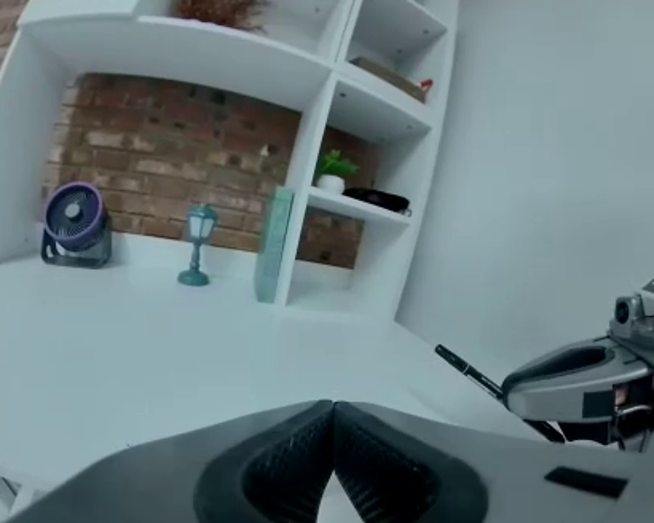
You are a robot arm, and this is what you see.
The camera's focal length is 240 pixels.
Q1. How big is the depth gap between the point at (351, 126) and the point at (417, 369)? [mm]
A1. 279 mm

Q2. What is the depth value of the point at (222, 346)? [mm]
A2. 297 mm

Q3. how far away is the point at (198, 262) from the camera in this shot
[mm]
A3. 531 mm

Q4. Of the point at (150, 421) and the point at (343, 118), which lies nearer to the camera?
A4. The point at (150, 421)

